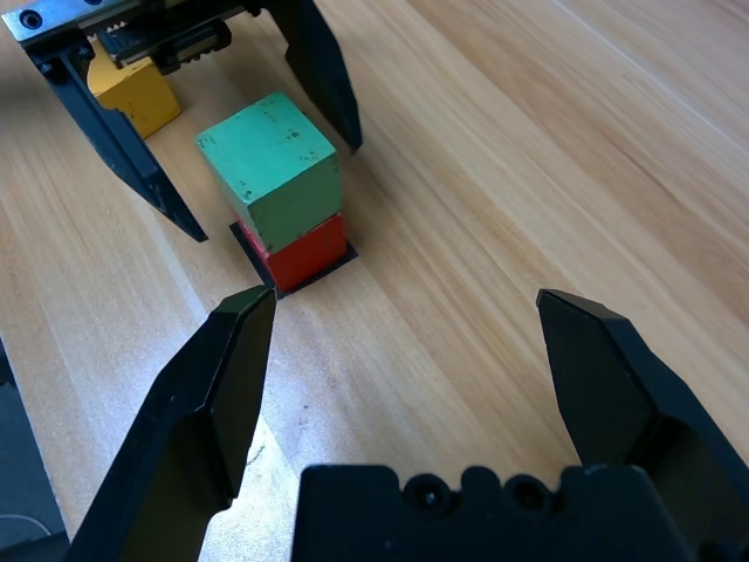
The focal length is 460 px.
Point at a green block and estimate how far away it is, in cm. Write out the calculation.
Position in the image: (274, 163)
Edges: (244, 110), (312, 229)
Apparent size = √((312 - 244)² + (229 - 110)²) = 137 px
Real size ≈ 5.4 cm
Depth = focal length × real size / apparent size = 460 × 5.4 / 137 = 18.1 cm
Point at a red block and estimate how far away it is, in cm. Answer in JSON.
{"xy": [321, 246], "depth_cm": 21.8}
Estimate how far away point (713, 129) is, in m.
0.272
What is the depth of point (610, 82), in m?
0.290
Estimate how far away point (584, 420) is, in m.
0.102
